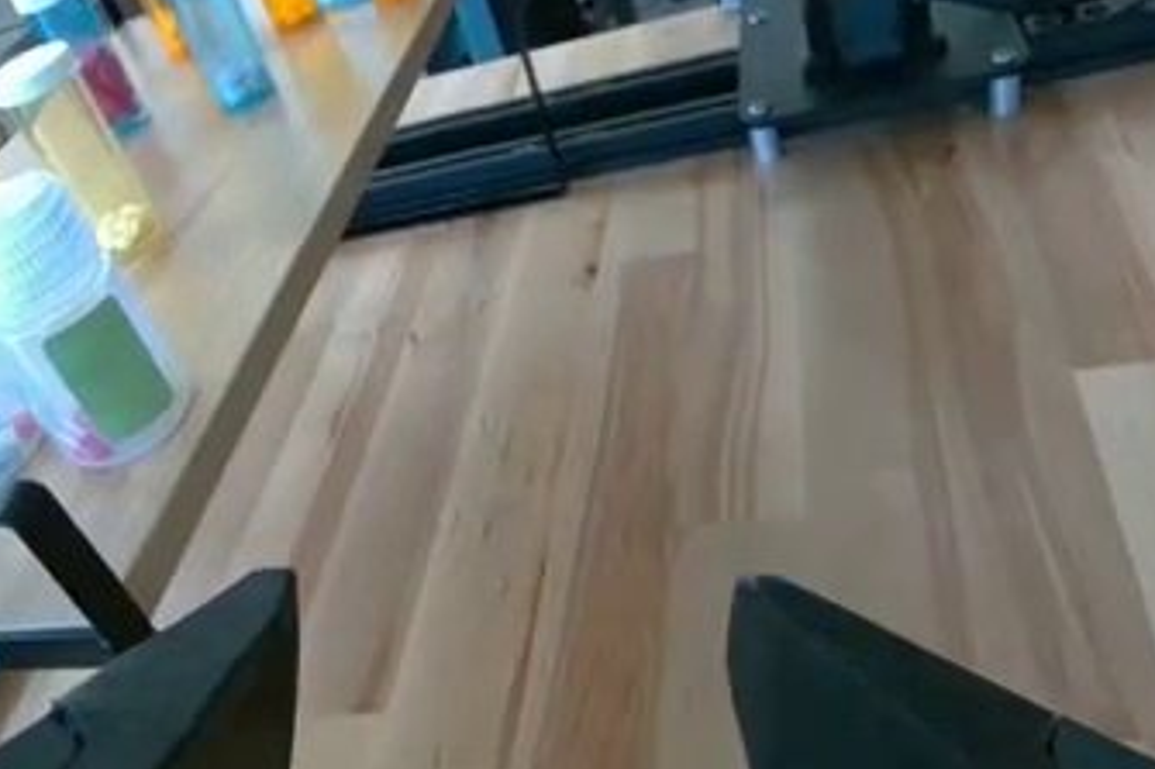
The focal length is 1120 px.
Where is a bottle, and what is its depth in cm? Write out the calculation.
Pixel: (39, 94)
Edges: (19, 56), (155, 238)
Apparent size = √((155 - 19)² + (238 - 56)²) = 227 px
True size ≈ 6.3 cm
Distance from the camera = focal length · true size / apparent size = 1120 · 6.3 / 227 = 31.1 cm
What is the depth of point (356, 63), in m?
0.40
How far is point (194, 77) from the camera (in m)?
0.45
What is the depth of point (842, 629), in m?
0.09
